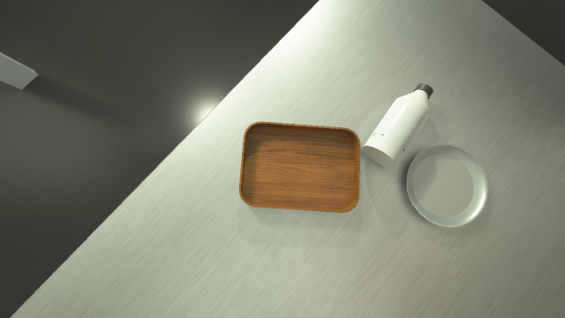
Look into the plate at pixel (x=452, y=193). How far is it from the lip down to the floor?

~0.5 inches

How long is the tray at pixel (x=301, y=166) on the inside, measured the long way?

~8.0 inches

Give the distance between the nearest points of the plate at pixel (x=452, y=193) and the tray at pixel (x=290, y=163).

~3.5 inches

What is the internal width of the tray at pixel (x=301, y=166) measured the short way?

~5.7 inches

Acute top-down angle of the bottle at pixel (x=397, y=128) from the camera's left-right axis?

~54°

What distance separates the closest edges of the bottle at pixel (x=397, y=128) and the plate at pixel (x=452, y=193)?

~1.1 inches

